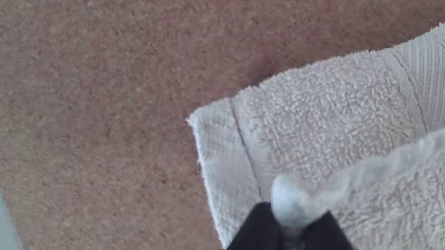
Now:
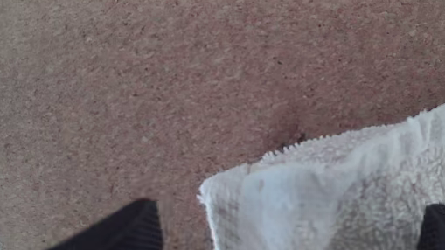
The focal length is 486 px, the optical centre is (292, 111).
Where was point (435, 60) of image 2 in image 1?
[392, 21]
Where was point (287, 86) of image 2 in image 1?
[263, 42]
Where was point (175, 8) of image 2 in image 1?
out of view
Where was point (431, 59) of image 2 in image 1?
[388, 20]
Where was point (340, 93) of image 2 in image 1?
[309, 49]
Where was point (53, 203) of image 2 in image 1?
[55, 149]
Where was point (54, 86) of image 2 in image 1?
[58, 43]
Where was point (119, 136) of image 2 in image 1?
[116, 87]
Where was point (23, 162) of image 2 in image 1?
[27, 113]
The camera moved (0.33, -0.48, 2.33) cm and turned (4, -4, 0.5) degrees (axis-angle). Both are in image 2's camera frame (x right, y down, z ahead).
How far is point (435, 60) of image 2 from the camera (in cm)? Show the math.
Same point in image 1: (392, 21)
Lens distortion: too large to triangulate
Estimated depth: about 15.2 cm
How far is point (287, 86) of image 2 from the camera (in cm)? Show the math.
Same point in image 1: (263, 42)
Lens distortion: small
Corrected for the turn = (263, 42) rotated by (-4, 4, -0.5) degrees = (297, 77)
Parallax in x = 297 - 287 = 10 px
Pixels from centre = 297 - 292 = 5 px
Depth = (focal length * move right - pixels from centre * move ahead) / parallax = (486 * 0.33 - 5 * 2.33) / 10 = (160.38 - 11.65) / 10 = 148.73 / 10 = 14.9 cm
